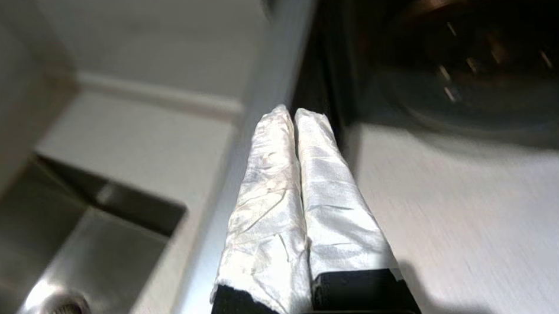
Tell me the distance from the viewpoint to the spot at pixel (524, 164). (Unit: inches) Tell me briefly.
It's about 19.9 in away.
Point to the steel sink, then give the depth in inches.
(77, 271), 26.4 in
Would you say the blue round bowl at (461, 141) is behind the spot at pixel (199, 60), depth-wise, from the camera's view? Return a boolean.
I don't see a blue round bowl.
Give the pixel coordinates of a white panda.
I don't see any white panda in this image.
